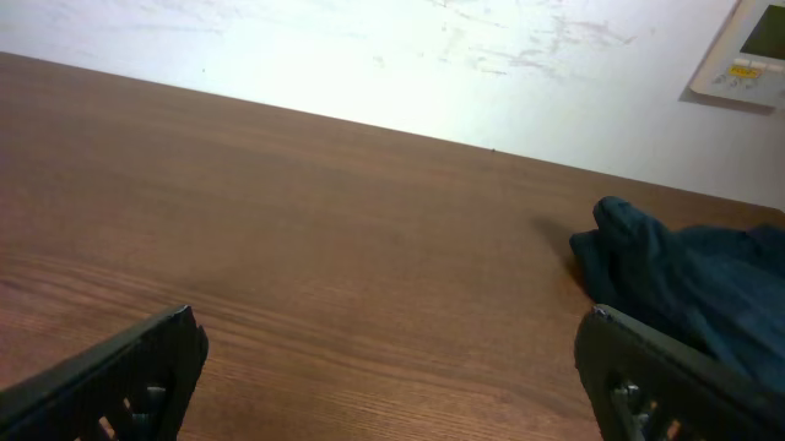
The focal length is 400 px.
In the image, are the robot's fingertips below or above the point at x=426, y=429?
above
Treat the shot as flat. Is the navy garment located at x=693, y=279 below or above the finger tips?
above
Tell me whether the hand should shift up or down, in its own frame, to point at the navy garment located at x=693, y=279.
down
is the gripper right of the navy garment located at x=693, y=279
no
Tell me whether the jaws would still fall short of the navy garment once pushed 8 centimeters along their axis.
yes
